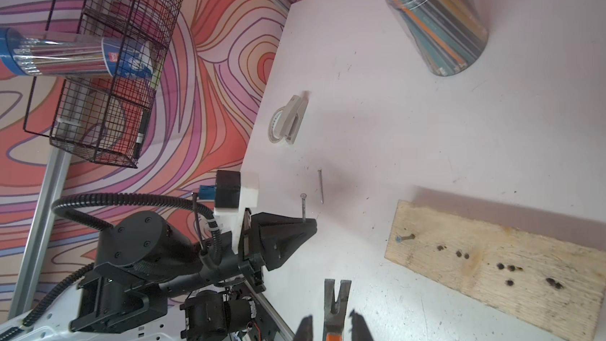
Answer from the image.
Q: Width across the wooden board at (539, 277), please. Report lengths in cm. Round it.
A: I'd say 8 cm.
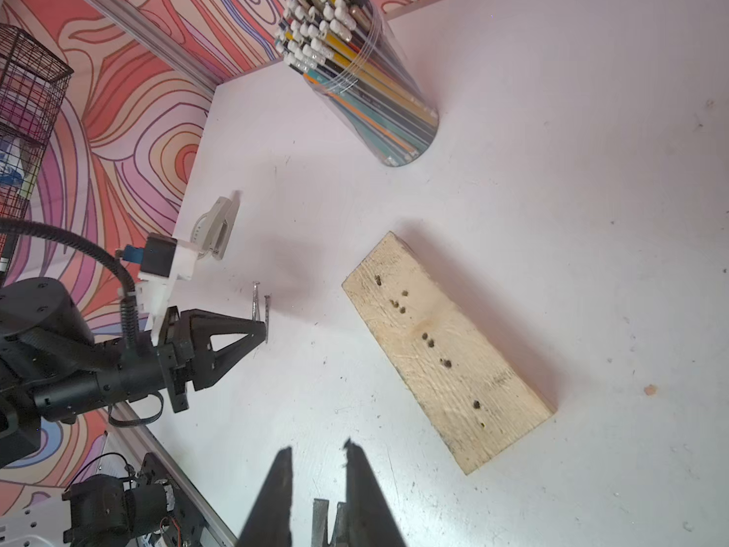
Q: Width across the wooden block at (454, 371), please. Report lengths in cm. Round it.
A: I'd say 8 cm.
